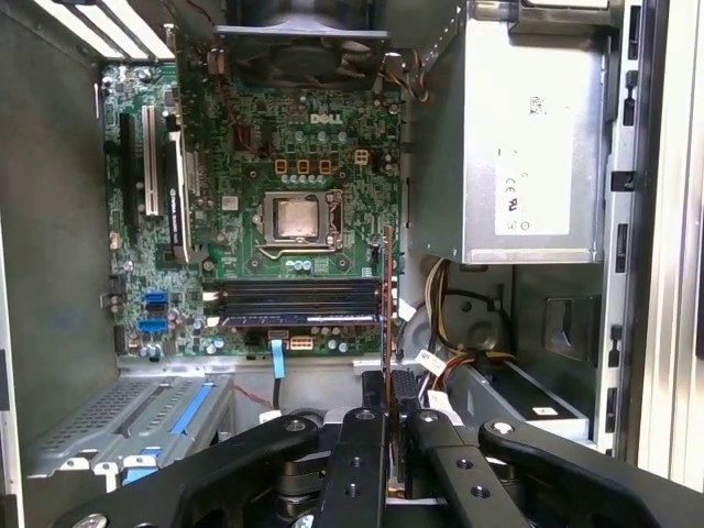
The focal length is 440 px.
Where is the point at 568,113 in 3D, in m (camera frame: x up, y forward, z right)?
(0.085, 0.235, 0.118)

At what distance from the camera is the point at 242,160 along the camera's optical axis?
1.189 feet

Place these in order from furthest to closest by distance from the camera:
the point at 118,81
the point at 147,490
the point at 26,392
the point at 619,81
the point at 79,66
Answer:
the point at 118,81, the point at 79,66, the point at 26,392, the point at 619,81, the point at 147,490

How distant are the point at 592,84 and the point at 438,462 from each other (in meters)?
0.23

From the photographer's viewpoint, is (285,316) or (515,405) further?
(285,316)

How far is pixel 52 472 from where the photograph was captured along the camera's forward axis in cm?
23.4

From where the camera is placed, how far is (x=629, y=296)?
0.779 ft

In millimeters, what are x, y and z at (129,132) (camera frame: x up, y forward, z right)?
(109, 345, -179)

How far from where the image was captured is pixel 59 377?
0.961ft

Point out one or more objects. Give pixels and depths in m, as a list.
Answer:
- pale label (319, 317): 0.362 m

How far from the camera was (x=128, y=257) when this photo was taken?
0.36m

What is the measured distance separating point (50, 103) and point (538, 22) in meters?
0.31

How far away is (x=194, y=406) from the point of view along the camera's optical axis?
0.32 m

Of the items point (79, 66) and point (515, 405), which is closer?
point (515, 405)

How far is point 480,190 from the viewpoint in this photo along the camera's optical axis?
0.24 metres

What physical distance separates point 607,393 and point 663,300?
0.195 ft

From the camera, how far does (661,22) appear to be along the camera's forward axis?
222 mm

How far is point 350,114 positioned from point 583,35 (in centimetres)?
18.4
